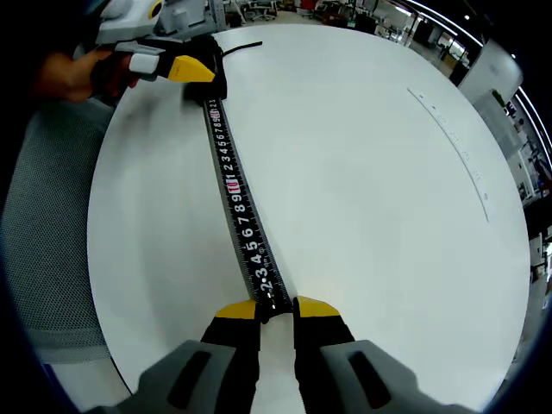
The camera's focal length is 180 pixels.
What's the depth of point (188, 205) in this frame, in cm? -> 14.6 cm or so.
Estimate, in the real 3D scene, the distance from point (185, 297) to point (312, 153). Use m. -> It comes to 0.169 m.
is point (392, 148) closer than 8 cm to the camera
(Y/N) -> N
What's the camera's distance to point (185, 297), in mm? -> Approximately 122 mm.
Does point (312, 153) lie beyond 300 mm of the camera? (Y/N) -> N
